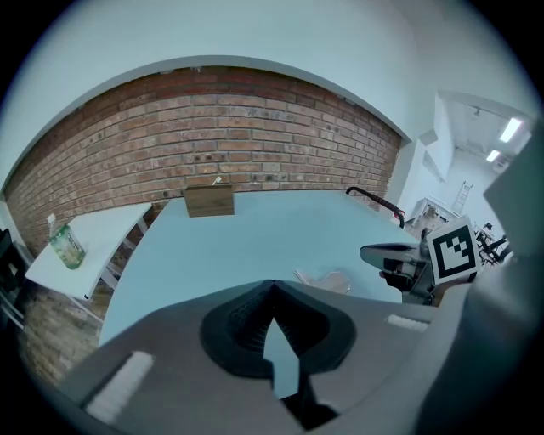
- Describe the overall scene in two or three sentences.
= A wide-angle view looks past a dark gripper onto a pale blue table with a brown wooden box and a small pale object on it. Behind the table is a red brick wall, with a white table holding a green-labelled bottle to the left. On the right, a device with a black-and-white square marker is visible, and beyond it is a bright white room with ceiling lights.
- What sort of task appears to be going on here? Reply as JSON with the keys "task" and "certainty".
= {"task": "tabletop manipulation with a gripper", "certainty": "medium"}
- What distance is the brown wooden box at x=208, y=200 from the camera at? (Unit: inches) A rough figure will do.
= 18
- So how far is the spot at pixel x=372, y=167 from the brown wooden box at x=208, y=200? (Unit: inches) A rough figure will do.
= 52
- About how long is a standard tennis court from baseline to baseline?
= A standard tennis court is about 23.77 metres (78 feet) long.
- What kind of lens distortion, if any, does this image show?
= Strong fisheye distortion with dark corners
